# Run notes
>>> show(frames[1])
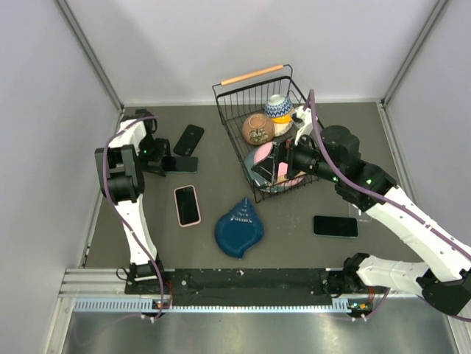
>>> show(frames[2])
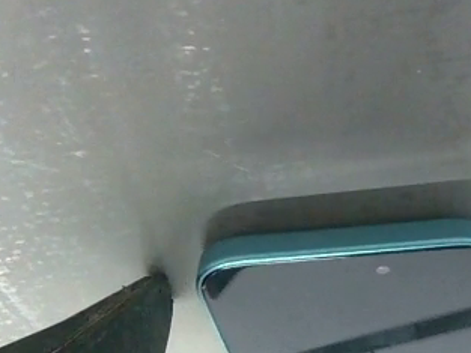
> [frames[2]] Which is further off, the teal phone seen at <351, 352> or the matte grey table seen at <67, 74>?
the teal phone
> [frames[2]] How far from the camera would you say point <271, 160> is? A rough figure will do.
roughly 12 cm
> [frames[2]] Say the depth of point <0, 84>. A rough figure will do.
roughly 12 cm
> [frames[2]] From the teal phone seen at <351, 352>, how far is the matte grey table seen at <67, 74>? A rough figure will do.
roughly 10 cm
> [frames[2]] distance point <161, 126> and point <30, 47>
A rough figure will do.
roughly 3 cm
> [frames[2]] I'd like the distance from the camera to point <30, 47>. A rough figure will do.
roughly 11 cm
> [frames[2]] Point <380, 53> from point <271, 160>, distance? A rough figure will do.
roughly 3 cm
